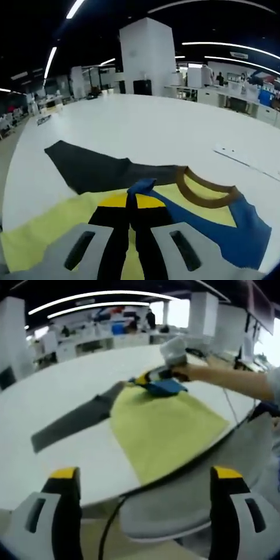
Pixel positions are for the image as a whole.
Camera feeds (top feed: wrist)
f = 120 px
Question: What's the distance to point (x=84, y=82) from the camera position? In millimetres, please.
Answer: ~5482 millimetres

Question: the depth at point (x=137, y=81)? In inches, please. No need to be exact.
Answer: ~99 inches

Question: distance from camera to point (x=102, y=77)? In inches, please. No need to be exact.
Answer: ~218 inches

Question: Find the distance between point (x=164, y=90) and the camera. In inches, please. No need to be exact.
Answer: ~111 inches

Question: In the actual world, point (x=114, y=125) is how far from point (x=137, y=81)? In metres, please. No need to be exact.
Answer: ~2.34 metres

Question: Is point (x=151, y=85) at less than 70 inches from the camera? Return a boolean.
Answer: false

